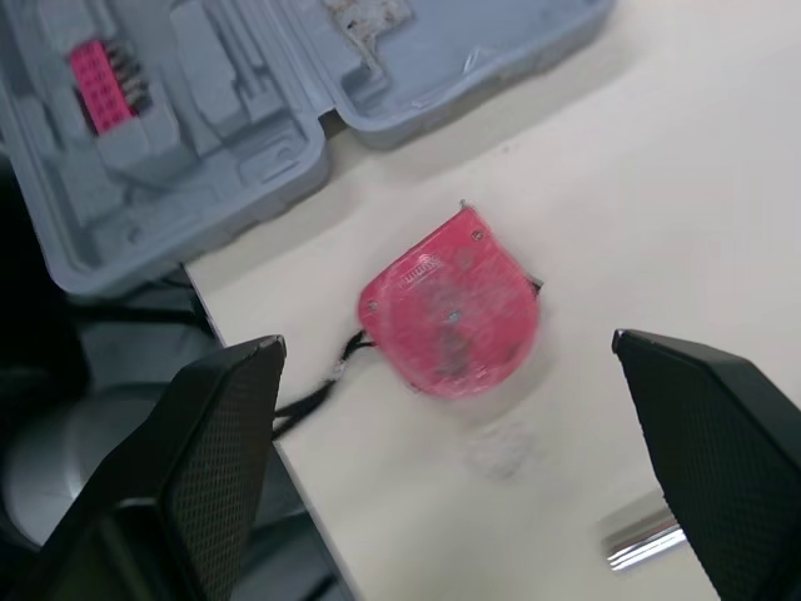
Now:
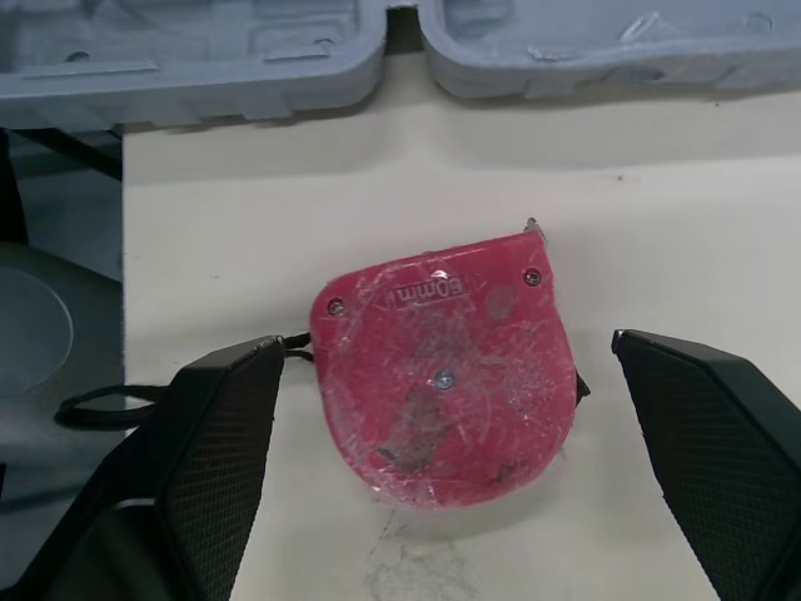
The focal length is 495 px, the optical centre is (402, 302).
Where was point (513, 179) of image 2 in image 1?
[441, 181]
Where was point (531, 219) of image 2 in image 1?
[462, 200]
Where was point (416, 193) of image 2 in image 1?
[385, 218]
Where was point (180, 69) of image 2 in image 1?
[212, 210]
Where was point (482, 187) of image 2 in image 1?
[424, 195]
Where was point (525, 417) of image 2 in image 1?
[508, 315]
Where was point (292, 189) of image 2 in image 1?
[308, 251]
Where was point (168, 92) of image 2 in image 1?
[210, 227]
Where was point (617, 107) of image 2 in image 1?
[484, 107]
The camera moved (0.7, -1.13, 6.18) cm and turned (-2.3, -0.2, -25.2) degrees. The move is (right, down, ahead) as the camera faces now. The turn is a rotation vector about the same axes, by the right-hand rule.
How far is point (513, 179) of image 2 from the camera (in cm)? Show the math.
Same point in image 1: (441, 181)
Lens distortion: small
Corrected for the turn = (441, 181) rotated by (2.3, 0.2, 25.2) degrees = (496, 189)
Disparity in x = 496 - 513 = -17 px
Pixels from centre = 496 - 402 = 94 px
Depth = (focal length · move right - pixels from centre · move ahead) / disparity = (495 · 0.7 - 94 · 6.18) / (-17) = (346.5 - 580.92) / (-17) = -234.42 / (-17) = 13.8 cm
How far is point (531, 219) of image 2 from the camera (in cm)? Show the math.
Same point in image 1: (462, 200)
Lens distortion: small
Corrected for the turn = (462, 200) rotated by (2.3, 0.2, 25.2) degrees = (507, 216)
Disparity in x = 507 - 531 = -24 px
Pixels from centre = 507 - 402 = 105 px
Depth = (focal length · move right - pixels from centre · move ahead) / disparity = (495 · 0.7 - 105 · 6.18) / (-24) = (346.5 - 648.9) / (-24) = -302.4 / (-24) = 12.6 cm
